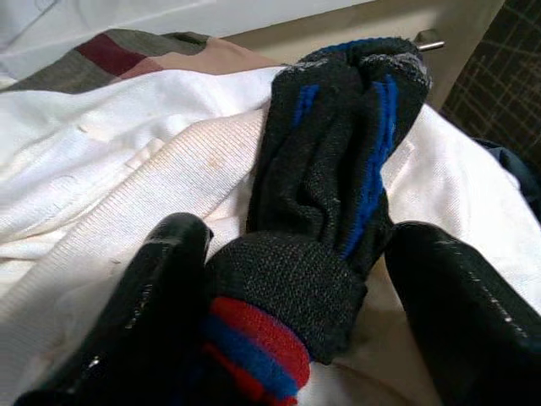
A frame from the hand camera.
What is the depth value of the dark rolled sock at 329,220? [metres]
0.088m.
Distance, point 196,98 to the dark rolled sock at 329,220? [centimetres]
9.0cm.
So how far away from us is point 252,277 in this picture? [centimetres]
7.3cm.
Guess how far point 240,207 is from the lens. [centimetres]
11.8cm.
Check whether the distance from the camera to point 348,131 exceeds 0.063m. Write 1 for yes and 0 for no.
1
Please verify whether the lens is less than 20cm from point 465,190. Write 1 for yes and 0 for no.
1
